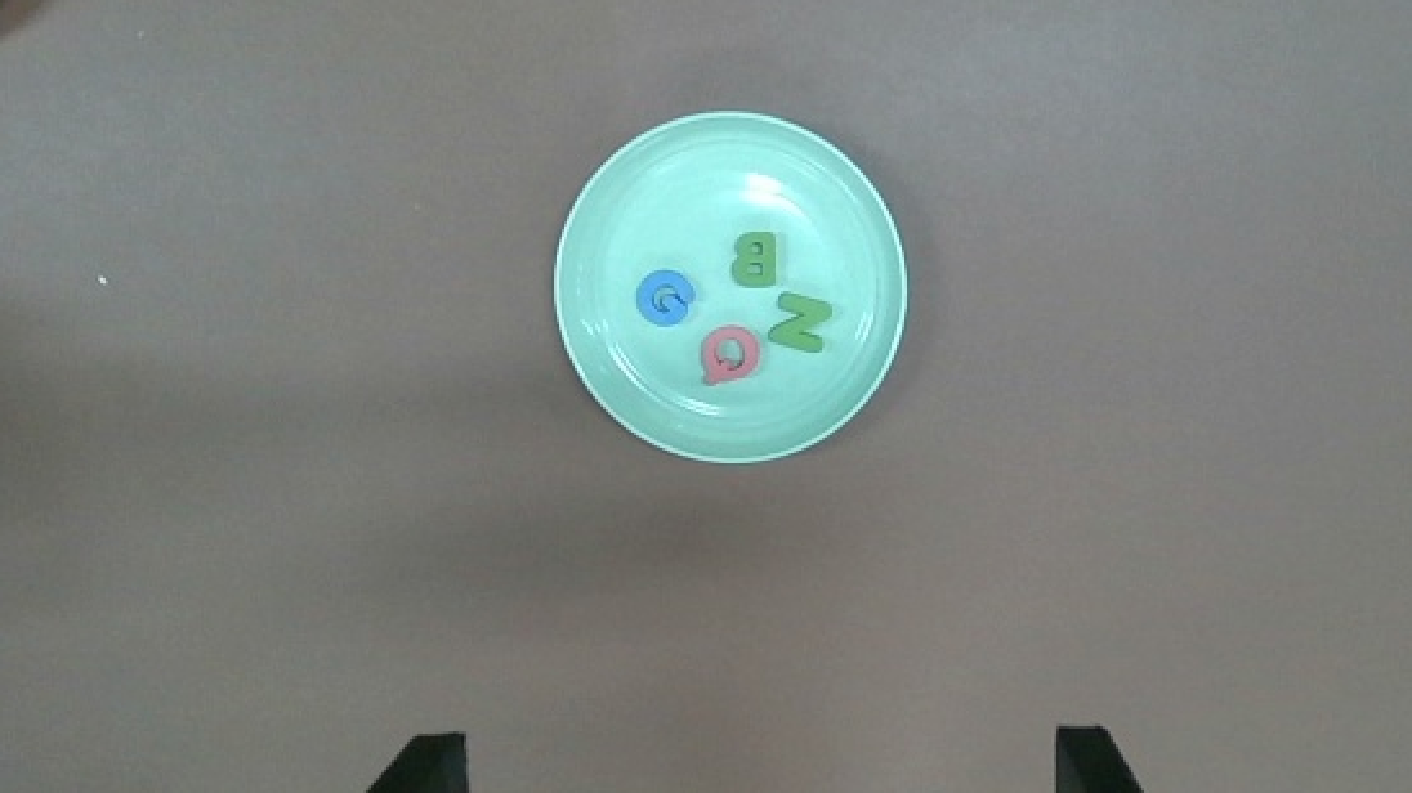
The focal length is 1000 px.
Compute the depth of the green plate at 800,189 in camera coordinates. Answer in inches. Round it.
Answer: 22
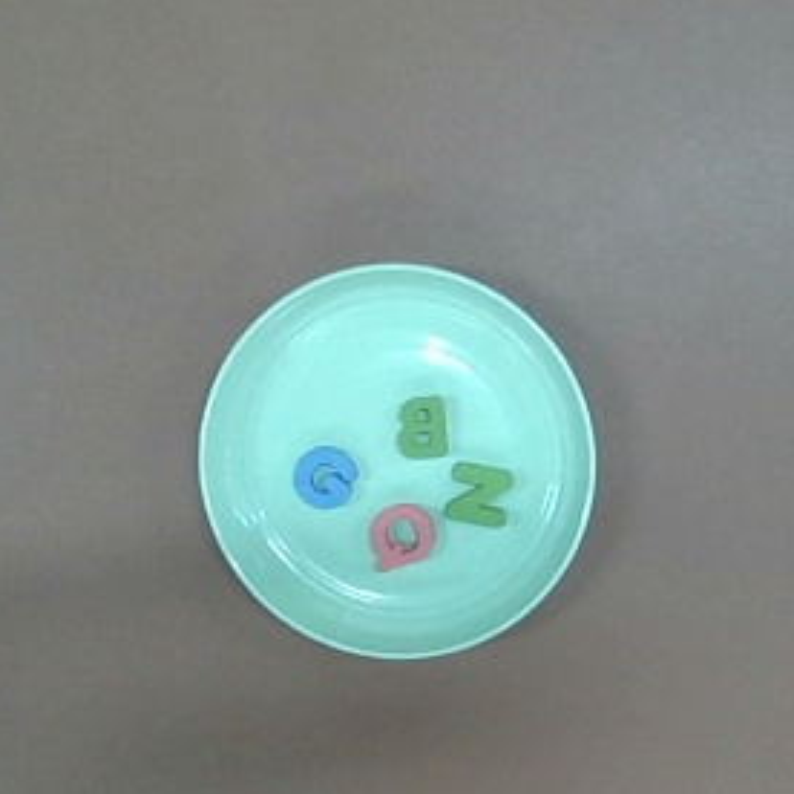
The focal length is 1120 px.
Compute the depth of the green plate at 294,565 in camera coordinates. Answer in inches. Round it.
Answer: 23
